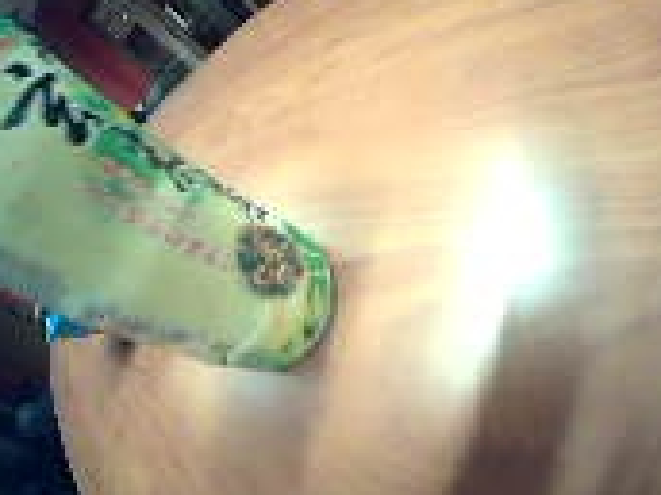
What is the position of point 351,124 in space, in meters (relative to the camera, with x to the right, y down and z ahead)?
(0.012, -0.074, 0.164)

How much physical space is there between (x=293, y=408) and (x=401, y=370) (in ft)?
0.168

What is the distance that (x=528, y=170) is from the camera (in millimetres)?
86

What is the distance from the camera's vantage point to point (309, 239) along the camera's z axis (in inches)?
4.81

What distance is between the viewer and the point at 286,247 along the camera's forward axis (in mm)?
105

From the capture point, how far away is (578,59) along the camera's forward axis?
0.259ft

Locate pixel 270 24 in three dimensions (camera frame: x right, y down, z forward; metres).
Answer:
(-0.137, -0.460, 0.494)

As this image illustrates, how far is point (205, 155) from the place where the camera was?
1.085 ft

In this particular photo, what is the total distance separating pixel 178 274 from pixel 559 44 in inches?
6.98

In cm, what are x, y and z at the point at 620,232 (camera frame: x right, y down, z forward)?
(8.3, -0.1, 5.9)

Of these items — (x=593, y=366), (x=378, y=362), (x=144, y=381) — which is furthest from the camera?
(x=144, y=381)

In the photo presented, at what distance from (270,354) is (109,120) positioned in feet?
0.305

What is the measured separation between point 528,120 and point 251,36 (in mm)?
699

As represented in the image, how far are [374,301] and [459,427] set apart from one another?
0.053 meters

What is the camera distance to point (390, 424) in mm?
88

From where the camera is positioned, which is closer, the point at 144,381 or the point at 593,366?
the point at 593,366

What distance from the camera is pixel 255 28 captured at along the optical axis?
58.7cm

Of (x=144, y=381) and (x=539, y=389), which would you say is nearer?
(x=539, y=389)

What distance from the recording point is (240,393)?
0.138 m

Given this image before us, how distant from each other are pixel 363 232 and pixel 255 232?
1.95 inches

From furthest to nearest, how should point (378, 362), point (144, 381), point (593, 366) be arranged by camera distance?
point (144, 381) → point (378, 362) → point (593, 366)

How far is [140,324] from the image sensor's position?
73 millimetres

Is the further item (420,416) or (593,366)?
(420,416)
